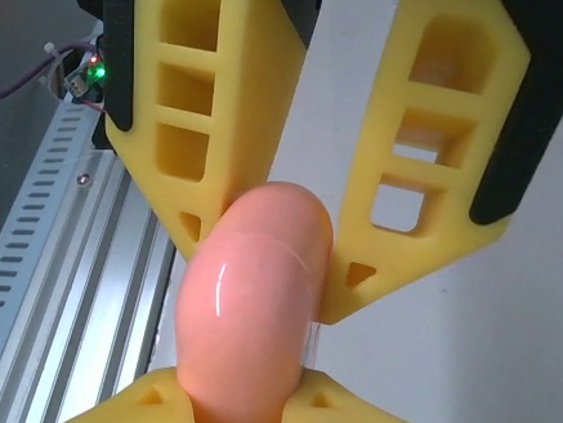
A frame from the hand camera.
the spot at <458, 311> camera distance (mm):
275
the spot at <114, 129> compared to the spot at <418, 387>, nearer:
spot at <114, 129>
more distant: the spot at <52, 124> or the spot at <555, 308>:
spot at <52, 124>
distance camera to the spot at <284, 58> (mm):
101
the spot at <412, 203> depth estimate (mm):
316
distance between the spot at <418, 387> and the spot at <114, 129> (mm):
216
